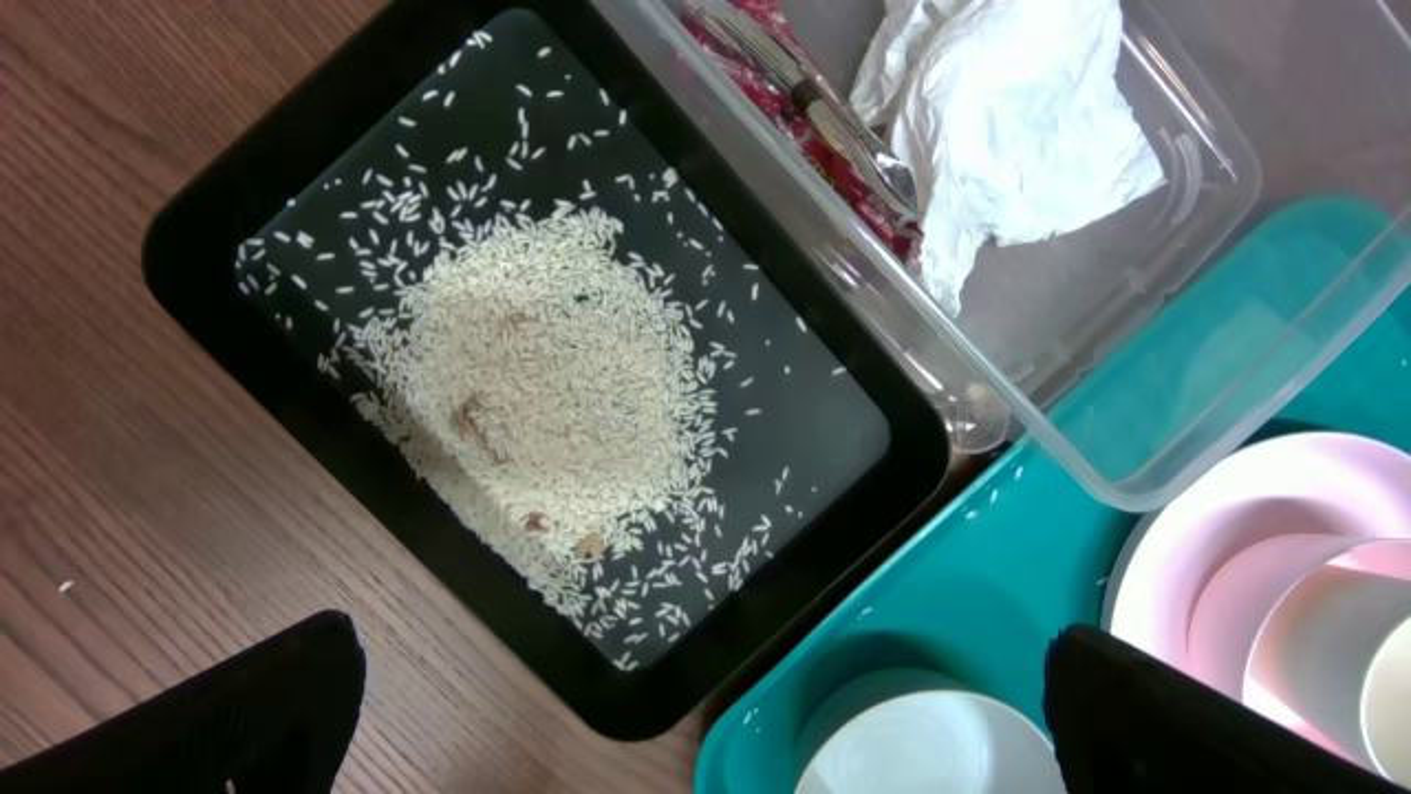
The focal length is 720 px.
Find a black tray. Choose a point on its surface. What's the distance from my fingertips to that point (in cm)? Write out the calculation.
Where the fingertips would meet: pixel (701, 652), depth: about 9.5 cm
Black tray: pixel (300, 140), depth: about 27.4 cm
Forward = object depth - fingertip depth = 27.4 - 9.5 = 17.9 cm
Right of the fingertips: about -15.7 cm
Down from the fingertips: about -13.4 cm
Straight-line distance = sqrt(forward^2 + right^2 + down^2) = sqrt(17.9^2 + (-15.7)^2 + (-13.4)^2) = 27.3 cm
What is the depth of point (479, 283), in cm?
30.1
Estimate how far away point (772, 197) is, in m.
0.302
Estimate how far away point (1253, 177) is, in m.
0.327
